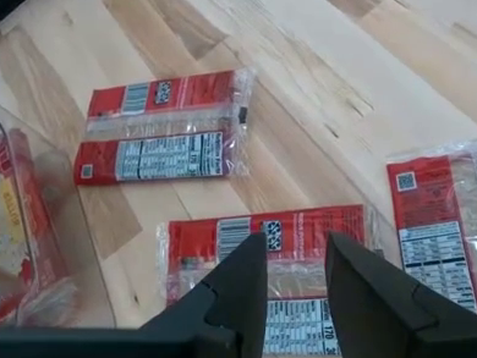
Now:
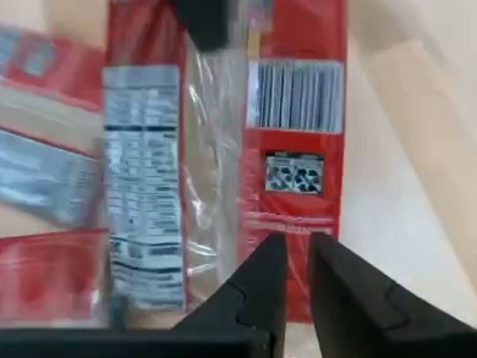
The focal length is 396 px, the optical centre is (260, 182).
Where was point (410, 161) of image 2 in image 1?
[407, 66]
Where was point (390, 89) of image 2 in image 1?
[380, 32]
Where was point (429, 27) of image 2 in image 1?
out of view
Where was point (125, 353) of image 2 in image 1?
on the gripper
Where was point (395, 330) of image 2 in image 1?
on the gripper
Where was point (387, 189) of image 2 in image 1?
[399, 86]
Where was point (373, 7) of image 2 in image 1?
out of view
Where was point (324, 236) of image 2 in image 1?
on the gripper
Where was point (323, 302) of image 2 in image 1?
on the gripper
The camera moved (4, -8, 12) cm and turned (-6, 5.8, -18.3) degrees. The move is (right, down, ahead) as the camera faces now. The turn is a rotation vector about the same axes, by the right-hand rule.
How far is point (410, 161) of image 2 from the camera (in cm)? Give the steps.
Match in image 1: (407, 66)
Lens distortion: small
With the camera's turn undone = (407, 66) rotated by (6, -5.8, 18.3) degrees = (402, 72)
Parallax in y = 72 − 161 = -89 px
Pixels from centre = 72 − 182 = -110 px
Depth = (focal length × move down − pixels from centre × move ahead) / parallax = (396 × (-8) − (-110) × 12) / (-89) = (-3168 − (-1320)) / (-89) = -1848 / (-89) = 20.8 cm
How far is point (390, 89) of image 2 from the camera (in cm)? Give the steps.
Match in image 1: (380, 32)
Lens distortion: small
With the camera's turn undone = (380, 32) rotated by (6, -5.8, 18.3) degrees = (389, 29)
Parallax in y = 29 − 89 = -60 px
Pixels from centre = 29 − 182 = -153 px
Depth = (focal length × move down − pixels from centre × move ahead) / parallax = (396 × (-8) − (-153) × 12) / (-60) = (-3168 − (-1836)) / (-60) = -1332 / (-60) = 22.2 cm
